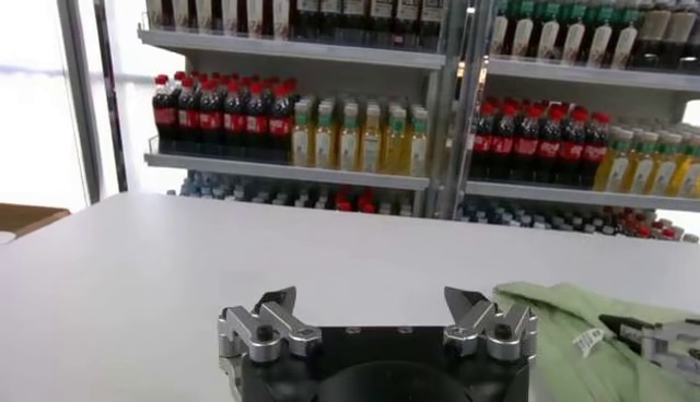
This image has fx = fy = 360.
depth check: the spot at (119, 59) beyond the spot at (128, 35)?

No.

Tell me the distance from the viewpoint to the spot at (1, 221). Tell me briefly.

The spot at (1, 221) appears at a camera distance of 1.88 metres.

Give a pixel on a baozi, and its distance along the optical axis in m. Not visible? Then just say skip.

skip

